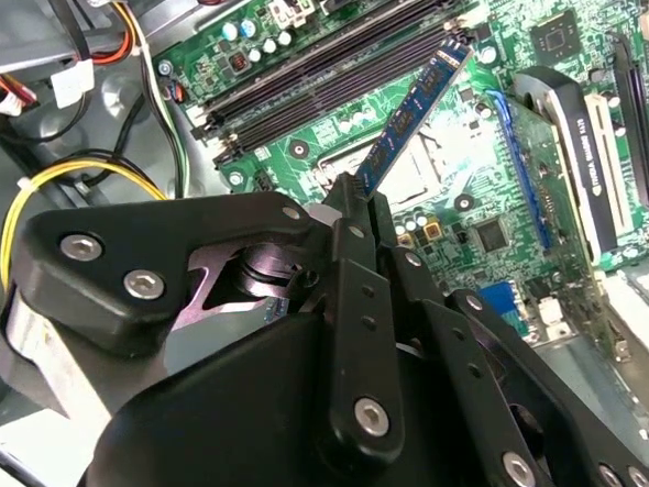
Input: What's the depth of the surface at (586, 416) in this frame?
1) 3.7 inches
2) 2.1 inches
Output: 1)
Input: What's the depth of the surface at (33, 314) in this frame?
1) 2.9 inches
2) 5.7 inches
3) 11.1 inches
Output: 1)
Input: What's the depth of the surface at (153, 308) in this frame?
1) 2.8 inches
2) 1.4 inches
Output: 1)
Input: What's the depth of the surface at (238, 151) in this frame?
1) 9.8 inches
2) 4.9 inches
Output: 1)
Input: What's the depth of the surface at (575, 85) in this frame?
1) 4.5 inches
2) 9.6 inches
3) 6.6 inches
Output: 3)
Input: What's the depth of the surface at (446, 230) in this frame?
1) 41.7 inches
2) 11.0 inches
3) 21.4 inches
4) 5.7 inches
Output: 2)
